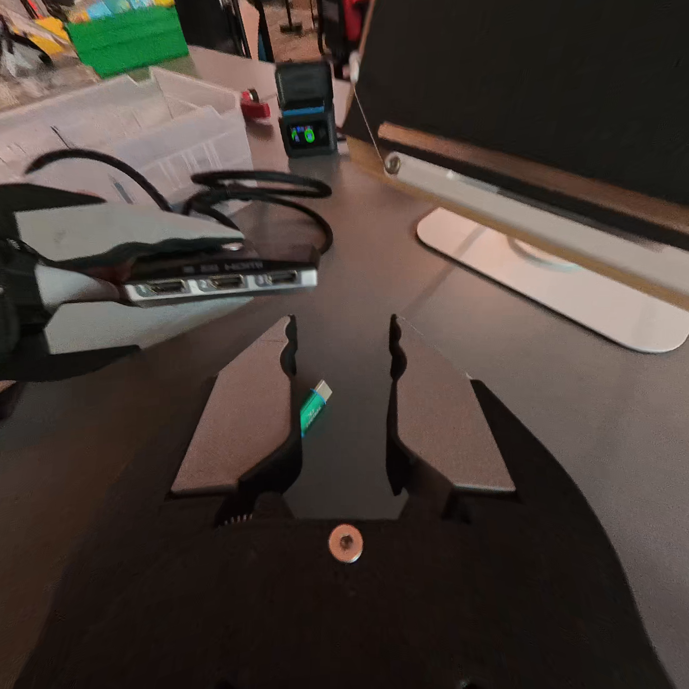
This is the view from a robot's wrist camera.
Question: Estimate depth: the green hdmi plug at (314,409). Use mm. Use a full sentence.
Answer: In camera coordinates, the green hdmi plug at (314,409) has a depth of 187 millimeters.

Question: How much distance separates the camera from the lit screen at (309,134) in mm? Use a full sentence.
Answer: In camera coordinates, the lit screen at (309,134) has a depth of 397 millimeters.

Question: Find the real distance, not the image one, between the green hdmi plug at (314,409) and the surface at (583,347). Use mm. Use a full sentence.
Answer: distance from the green hdmi plug at (314,409) to the surface at (583,347) is roughly 198 millimeters

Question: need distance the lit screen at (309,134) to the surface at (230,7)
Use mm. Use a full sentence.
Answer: The segment joining the lit screen at (309,134) and the surface at (230,7) has a length of 1997 millimeters.

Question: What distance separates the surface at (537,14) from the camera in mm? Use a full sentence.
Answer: The distance between the camera and the surface at (537,14) comes out to 140 millimeters.

